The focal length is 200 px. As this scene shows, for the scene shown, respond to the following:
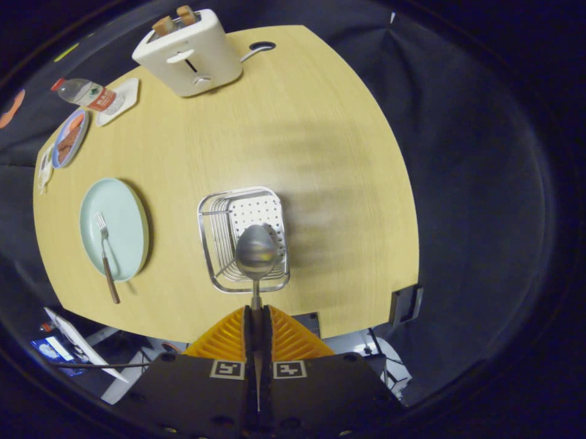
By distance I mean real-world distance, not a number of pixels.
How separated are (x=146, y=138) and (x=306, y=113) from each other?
279mm

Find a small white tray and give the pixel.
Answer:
(122, 100)

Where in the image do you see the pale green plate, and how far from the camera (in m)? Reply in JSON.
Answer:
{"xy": [124, 213], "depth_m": 0.249}

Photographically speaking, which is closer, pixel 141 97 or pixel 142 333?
pixel 141 97

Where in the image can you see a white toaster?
(190, 55)

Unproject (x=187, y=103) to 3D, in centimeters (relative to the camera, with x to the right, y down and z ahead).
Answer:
(-17.2, -23.6, 24.7)

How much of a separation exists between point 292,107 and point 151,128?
249 millimetres

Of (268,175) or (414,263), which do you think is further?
(414,263)

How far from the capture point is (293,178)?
0.898ft

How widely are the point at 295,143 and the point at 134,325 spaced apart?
548 mm

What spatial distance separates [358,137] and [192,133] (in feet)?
0.862

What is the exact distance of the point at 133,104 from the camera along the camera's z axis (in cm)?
23.2

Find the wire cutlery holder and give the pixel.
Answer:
(256, 213)

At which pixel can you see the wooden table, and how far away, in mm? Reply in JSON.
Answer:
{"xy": [293, 141], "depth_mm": 269}

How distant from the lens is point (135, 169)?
0.250 metres

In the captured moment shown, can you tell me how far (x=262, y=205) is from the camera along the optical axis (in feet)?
0.876

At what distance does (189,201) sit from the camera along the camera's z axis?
26.4cm

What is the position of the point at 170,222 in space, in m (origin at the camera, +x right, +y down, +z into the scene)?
(-0.189, 0.005, 0.264)

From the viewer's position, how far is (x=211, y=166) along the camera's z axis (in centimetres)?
26.3

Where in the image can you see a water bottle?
(84, 93)

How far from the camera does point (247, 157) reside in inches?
10.47

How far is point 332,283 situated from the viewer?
0.958 feet
